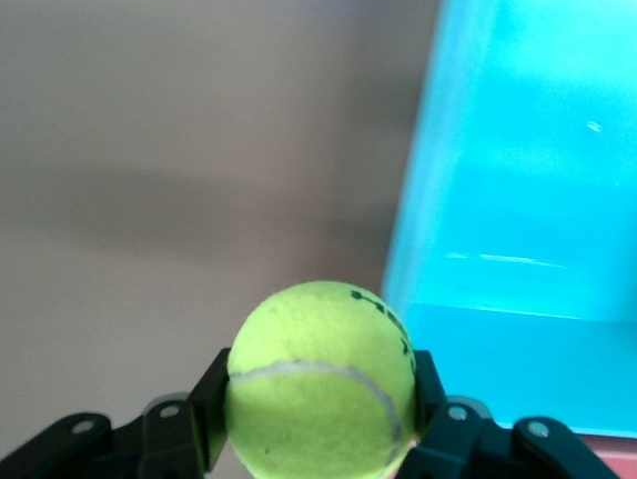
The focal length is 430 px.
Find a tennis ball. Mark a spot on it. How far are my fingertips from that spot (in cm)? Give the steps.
Where the fingertips would meet: at (328, 370), depth ≈ 16.4 cm
Tennis ball: at (321, 389), depth ≈ 12.0 cm
Ahead = object depth − fingertip depth = 12.0 − 16.4 = -4.4 cm
Right of the fingertips ≈ 0.1 cm
Down from the fingertips ≈ -1.1 cm
Distance = √(ahead² + right² + down²) = √((-4.4)² + 0.1² + (-1.1)²) = 4.5 cm
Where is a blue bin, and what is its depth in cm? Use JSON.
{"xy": [547, 270], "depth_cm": 33.6}
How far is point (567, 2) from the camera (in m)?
0.25
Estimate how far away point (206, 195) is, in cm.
28.2
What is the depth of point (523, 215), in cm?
31.2
